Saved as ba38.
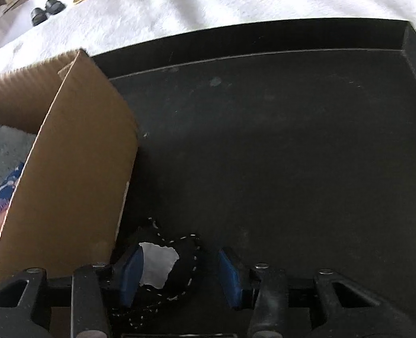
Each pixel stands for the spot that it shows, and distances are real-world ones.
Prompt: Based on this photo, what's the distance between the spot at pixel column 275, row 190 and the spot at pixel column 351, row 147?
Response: 6.3 centimetres

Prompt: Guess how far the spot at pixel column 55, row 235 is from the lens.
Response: 12.5 centimetres

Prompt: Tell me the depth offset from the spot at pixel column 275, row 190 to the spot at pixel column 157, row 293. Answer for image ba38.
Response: -3.9 centimetres

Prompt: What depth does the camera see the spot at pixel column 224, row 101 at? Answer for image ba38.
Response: 23.4 centimetres

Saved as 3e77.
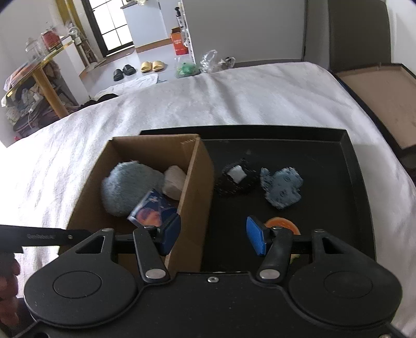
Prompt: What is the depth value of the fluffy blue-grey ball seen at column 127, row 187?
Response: 22.5 centimetres

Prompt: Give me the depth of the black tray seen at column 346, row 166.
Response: 28.3 centimetres

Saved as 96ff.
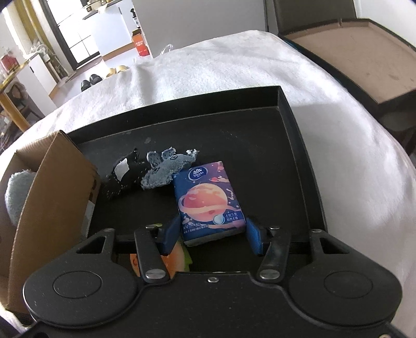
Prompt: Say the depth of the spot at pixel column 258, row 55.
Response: 33.2 centimetres

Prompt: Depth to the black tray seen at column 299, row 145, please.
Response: 17.7 centimetres

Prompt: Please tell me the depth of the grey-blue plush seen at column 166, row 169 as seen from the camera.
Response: 19.0 centimetres

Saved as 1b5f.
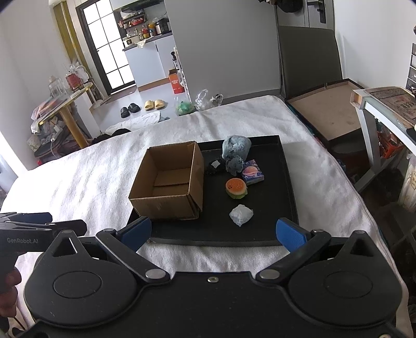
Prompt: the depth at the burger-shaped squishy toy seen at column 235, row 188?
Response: 46.5 centimetres

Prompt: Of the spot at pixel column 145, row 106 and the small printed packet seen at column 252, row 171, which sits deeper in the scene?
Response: the spot at pixel column 145, row 106

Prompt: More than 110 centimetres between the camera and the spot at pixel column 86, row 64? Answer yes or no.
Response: yes

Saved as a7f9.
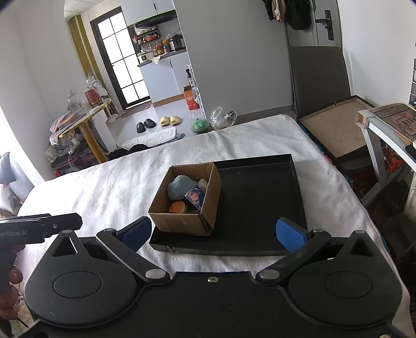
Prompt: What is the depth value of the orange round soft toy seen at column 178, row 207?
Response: 53.7 centimetres

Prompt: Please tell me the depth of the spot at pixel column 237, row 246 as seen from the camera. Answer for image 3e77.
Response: 24.1 centimetres

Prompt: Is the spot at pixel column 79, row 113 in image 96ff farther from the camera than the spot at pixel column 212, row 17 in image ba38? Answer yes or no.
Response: yes

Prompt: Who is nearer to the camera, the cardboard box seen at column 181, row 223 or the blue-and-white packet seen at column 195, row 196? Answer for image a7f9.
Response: the cardboard box

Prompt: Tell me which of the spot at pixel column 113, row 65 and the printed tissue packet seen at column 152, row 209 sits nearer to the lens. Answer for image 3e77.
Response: the printed tissue packet seen at column 152, row 209

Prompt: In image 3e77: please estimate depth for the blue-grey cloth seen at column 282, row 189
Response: 26.2 centimetres

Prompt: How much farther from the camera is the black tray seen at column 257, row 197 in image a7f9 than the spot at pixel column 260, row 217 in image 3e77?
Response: 29.2 centimetres

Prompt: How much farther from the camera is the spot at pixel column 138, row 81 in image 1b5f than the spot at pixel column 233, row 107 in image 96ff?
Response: 227.3 centimetres

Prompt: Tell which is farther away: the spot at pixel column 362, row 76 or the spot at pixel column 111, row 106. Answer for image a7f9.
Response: the spot at pixel column 111, row 106

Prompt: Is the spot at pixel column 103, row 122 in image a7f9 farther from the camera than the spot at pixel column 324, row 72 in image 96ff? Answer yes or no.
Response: yes

